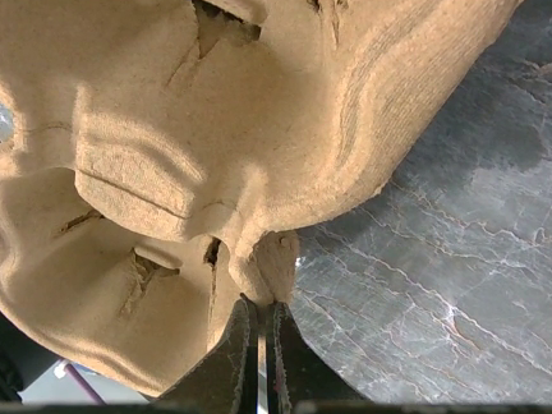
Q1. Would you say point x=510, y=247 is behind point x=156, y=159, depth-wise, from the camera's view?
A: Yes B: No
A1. A

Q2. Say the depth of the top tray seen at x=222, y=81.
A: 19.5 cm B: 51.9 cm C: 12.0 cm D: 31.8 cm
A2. C

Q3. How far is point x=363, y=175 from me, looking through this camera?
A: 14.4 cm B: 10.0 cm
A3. B

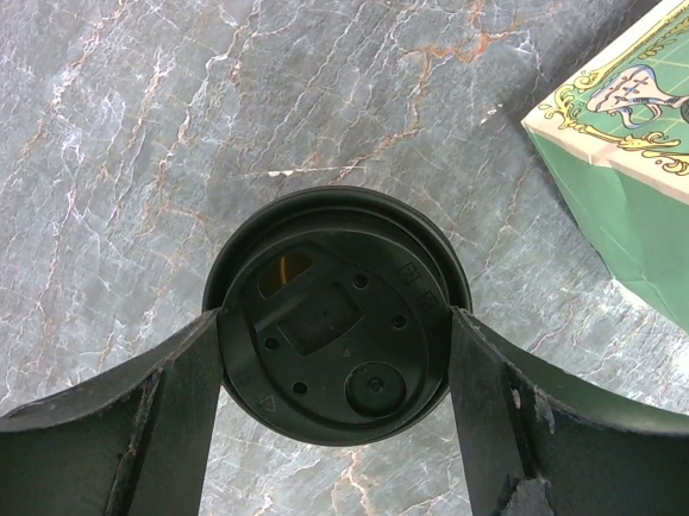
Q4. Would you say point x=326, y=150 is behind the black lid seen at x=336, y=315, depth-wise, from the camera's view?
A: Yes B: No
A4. A

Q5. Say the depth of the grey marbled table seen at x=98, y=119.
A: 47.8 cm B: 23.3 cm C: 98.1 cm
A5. B

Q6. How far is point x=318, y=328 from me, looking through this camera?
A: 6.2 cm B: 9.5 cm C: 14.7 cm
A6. C

